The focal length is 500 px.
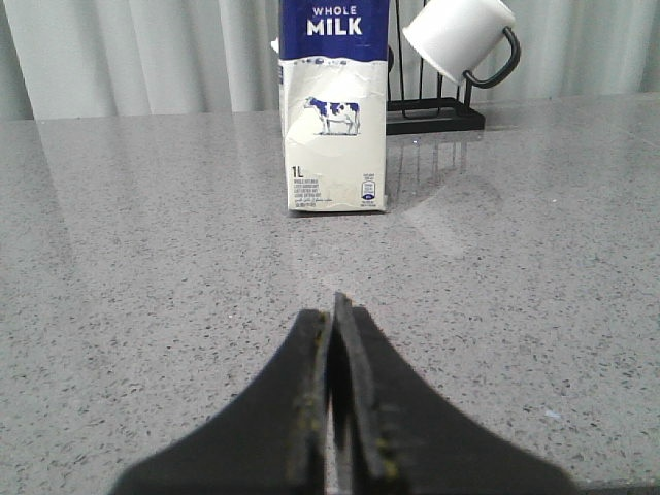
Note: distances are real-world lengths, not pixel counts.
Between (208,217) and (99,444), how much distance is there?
21.7 centimetres

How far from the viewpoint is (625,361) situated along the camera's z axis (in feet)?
0.739

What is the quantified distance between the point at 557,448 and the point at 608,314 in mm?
100

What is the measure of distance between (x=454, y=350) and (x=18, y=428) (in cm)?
18.7

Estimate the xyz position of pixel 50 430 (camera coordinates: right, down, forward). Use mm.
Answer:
(-112, 82, 202)

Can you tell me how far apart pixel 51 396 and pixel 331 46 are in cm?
25.4

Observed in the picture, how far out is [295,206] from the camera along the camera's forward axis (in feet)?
1.239

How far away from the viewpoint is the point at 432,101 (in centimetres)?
69.0

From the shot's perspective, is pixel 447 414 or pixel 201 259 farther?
pixel 201 259

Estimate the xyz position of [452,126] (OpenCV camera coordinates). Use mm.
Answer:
(143, -116, 599)

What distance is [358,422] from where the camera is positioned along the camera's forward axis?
7.4 cm

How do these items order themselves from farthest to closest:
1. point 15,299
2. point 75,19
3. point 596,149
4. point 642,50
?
point 642,50
point 75,19
point 596,149
point 15,299

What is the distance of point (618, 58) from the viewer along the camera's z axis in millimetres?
755

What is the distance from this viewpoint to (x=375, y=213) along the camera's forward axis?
1.265 ft

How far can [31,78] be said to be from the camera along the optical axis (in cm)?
71.8

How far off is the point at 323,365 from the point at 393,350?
1.4 cm

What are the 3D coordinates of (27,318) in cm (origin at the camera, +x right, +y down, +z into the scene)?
(-16.4, 5.0, 27.5)

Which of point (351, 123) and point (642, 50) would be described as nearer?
point (351, 123)

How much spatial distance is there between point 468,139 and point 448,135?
0.087 ft

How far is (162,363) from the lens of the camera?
9.30 inches

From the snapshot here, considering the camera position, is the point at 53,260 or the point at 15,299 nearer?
the point at 15,299

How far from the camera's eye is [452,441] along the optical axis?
6.6cm

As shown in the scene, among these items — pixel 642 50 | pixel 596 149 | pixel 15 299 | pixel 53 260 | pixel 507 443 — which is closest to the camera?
pixel 507 443
